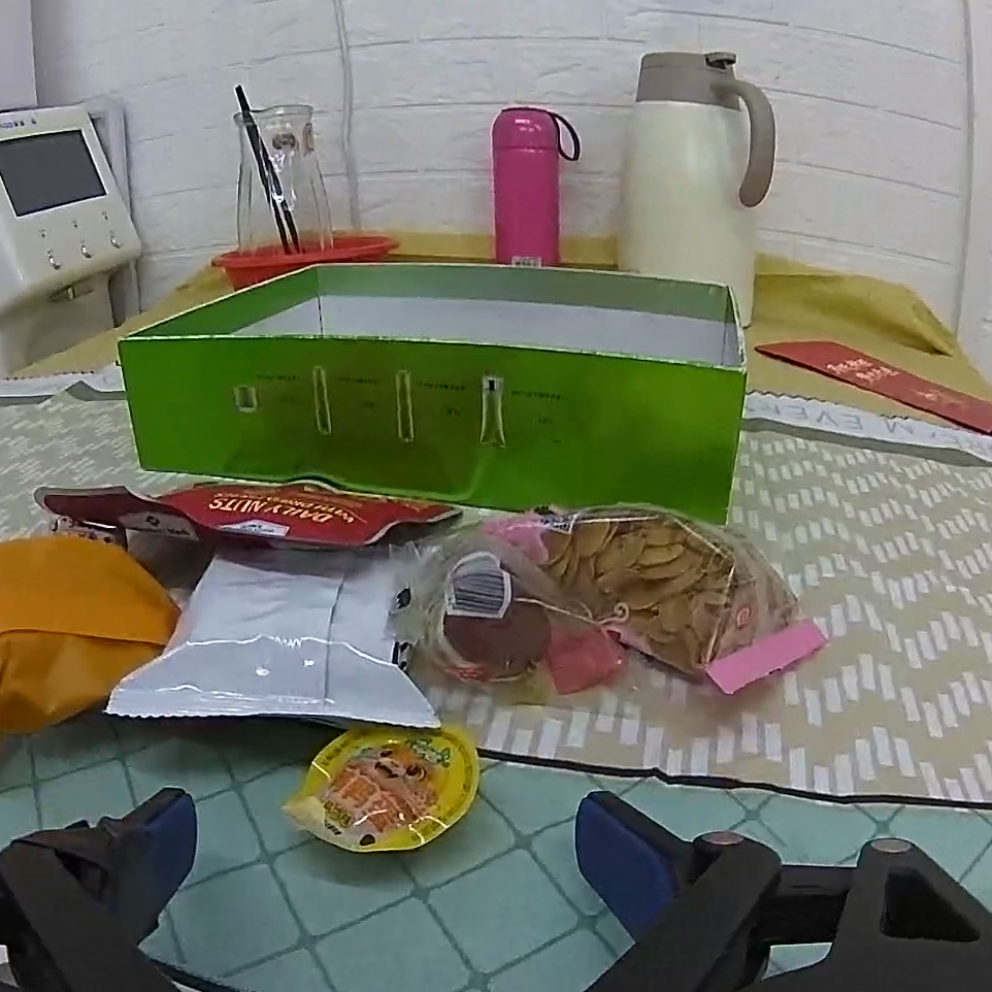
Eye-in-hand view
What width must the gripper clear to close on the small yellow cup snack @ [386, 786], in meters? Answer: 0.040 m or so.
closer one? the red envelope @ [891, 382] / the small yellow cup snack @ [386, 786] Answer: The small yellow cup snack sits closer.
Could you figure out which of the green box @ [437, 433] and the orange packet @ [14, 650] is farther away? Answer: The green box, by depth.
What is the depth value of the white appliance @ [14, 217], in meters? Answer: It's about 0.653 m away.
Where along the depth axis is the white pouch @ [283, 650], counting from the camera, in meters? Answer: Looks like 0.189 m.
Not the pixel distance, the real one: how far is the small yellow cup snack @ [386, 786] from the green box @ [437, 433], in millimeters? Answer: Around 173 mm.
